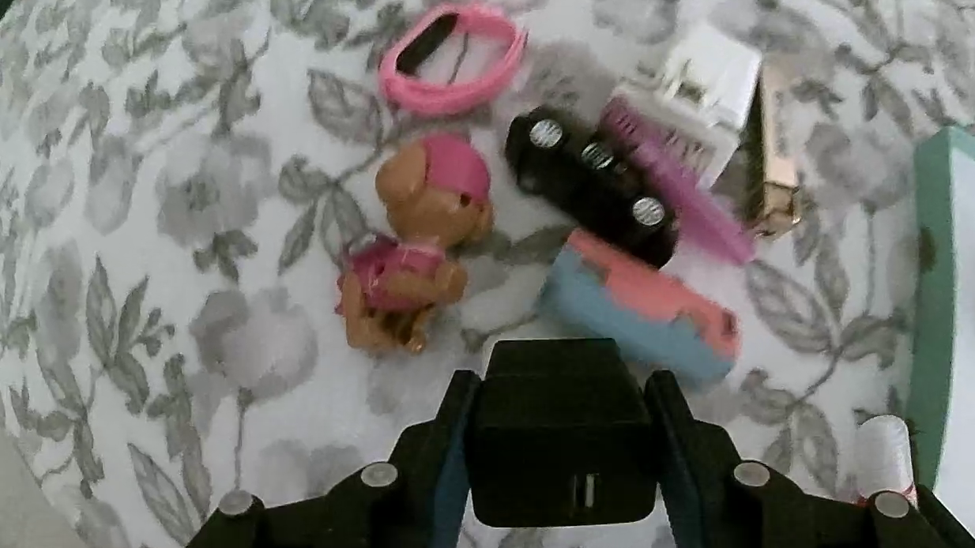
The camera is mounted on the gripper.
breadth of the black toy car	31 millimetres
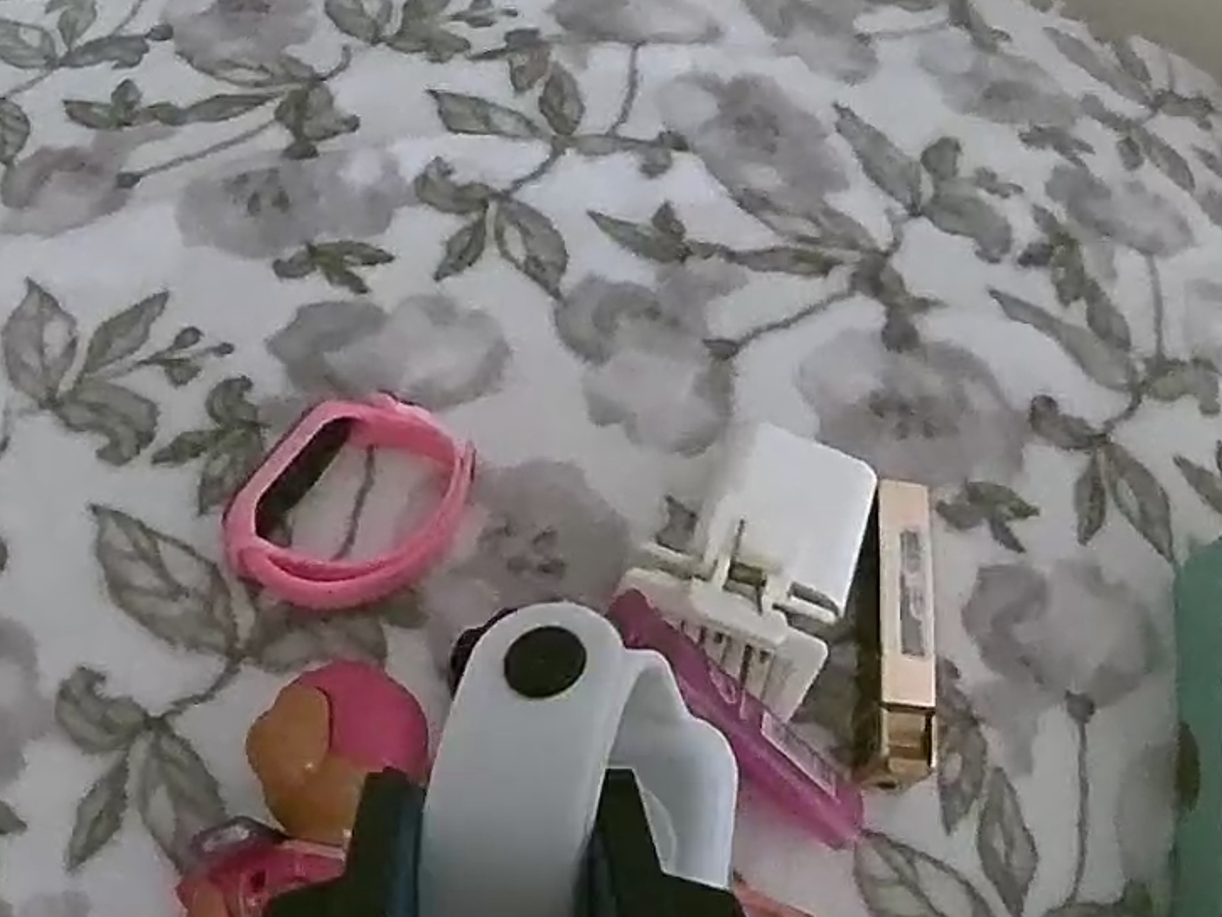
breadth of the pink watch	50 millimetres
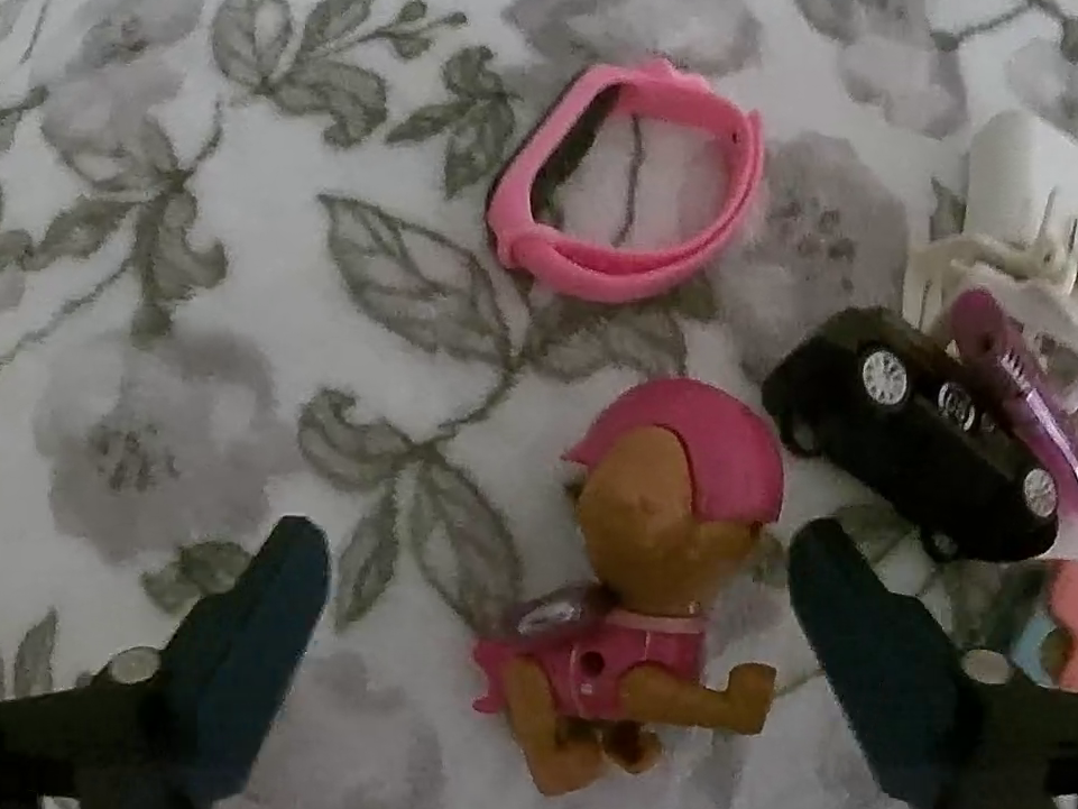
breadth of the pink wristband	46 millimetres
